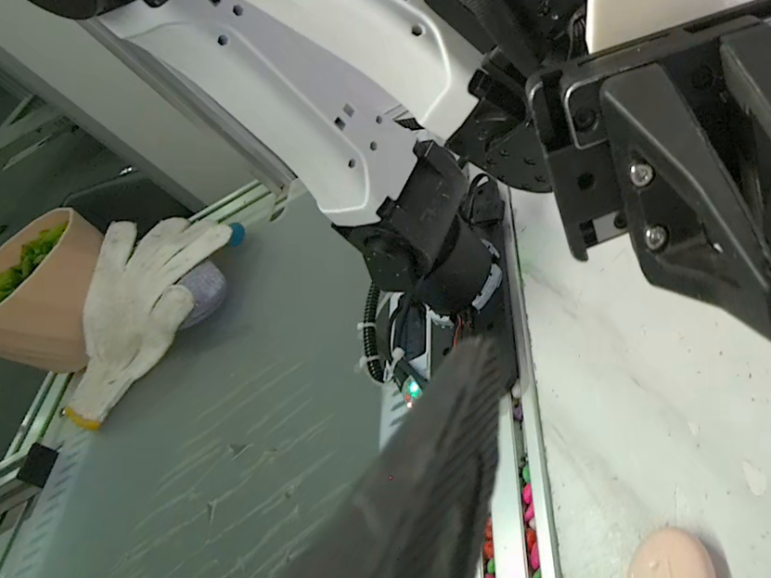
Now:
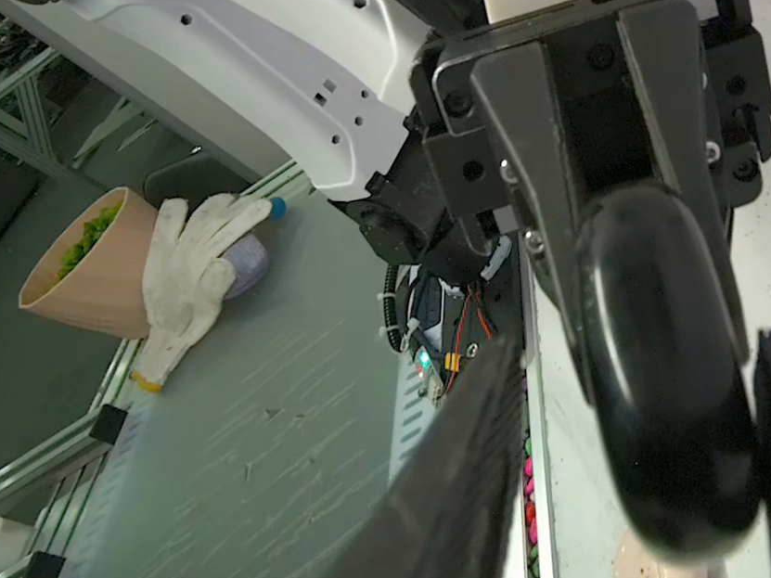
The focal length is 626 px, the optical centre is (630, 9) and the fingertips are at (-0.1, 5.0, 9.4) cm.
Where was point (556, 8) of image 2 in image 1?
[654, 37]
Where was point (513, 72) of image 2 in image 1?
[644, 88]
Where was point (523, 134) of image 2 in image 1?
[670, 138]
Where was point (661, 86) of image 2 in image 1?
out of view
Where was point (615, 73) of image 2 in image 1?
[714, 91]
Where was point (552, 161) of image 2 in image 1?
[704, 157]
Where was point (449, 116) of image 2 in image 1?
[576, 130]
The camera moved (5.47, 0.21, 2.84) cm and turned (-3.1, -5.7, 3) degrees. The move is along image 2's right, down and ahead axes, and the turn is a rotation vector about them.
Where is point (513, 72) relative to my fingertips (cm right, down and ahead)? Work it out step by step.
In image 1: (644, 88)
Lens distortion: small
Corrected for the turn = (644, 88) rotated by (3.1, 5.7, -3) degrees = (710, 52)
Disparity in x = 710 - 513 = 197 px
Pixels from centre = 710 - 630 = 80 px
Depth = (focal length * move right - pixels from centre * move ahead) / disparity = (626 * 5.47 - 80 * 2.84) / 197 = (3424.22 - 227.2) / 197 = 3197.02 / 197 = 16.2 cm
Right of the camera = (x - centre x) * depth / focal length = (513 - 630) * 16.2 / 626 = -3.0 cm
Down from the camera = (y - centre y) * depth / focal length = (72 - 9) * 16.2 / 626 = 1.6 cm
Offset = (right, down, depth) - fingertips = (-3.0, 1.6, 16.2) - (-0.1, 5.0, 9.4) = (-2.9, -3.4, 6.8) cm
Is that point where the fingertips would close? no
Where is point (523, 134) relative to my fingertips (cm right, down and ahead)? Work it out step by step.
In image 1: (670, 138)
Lens distortion: small
Corrected for the turn = (670, 138) rotated by (3.1, 5.7, -3) degrees = (738, 100)
Disparity in x = 738 - 523 = 215 px
Pixels from centre = 738 - 630 = 108 px
Depth = (focal length * move right - pixels from centre * move ahead) / disparity = (626 * 5.47 - 108 * 2.84) / 215 = (3424.22 - 306.72) / 215 = 3117.5 / 215 = 14.5 cm
Right of the camera: about -2.5 cm
Down from the camera: about 2.7 cm
Offset = (right, down, depth) - fingertips = (-2.5, 2.7, 14.5) - (-0.1, 5.0, 9.4) = (-2.4, -2.3, 5.1) cm
Is that point where the fingertips would close? no
